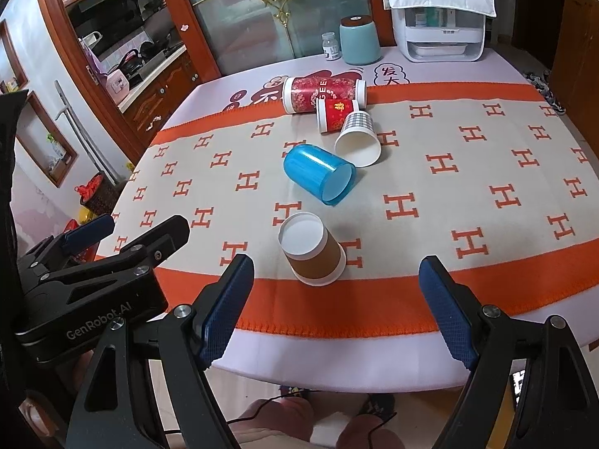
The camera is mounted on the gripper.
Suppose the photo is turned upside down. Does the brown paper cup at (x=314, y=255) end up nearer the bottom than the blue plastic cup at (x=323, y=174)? no
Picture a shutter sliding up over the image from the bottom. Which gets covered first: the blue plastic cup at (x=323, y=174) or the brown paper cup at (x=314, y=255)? the brown paper cup
